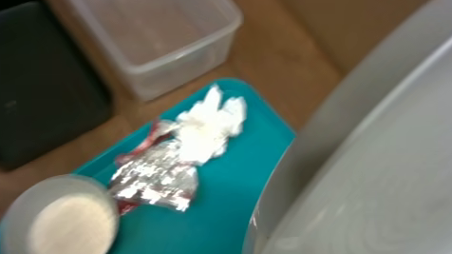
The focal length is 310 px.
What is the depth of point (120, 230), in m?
0.40
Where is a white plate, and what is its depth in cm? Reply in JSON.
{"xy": [416, 218], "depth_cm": 14.8}
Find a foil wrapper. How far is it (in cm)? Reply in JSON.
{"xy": [154, 180], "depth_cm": 40.1}
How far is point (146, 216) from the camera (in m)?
0.41
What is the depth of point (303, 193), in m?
0.07
